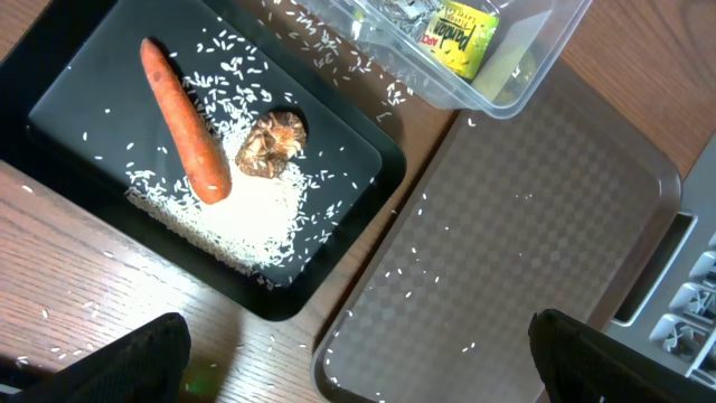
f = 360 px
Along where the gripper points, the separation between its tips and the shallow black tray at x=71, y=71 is 22.3 cm.
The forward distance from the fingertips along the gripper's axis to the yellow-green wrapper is 28.9 cm.
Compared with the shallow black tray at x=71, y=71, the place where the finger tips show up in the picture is lower.
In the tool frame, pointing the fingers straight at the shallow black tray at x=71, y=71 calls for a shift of 22.4 cm left and 4.1 cm up.
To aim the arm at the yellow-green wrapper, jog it 9.0 cm right and 6.9 cm up.
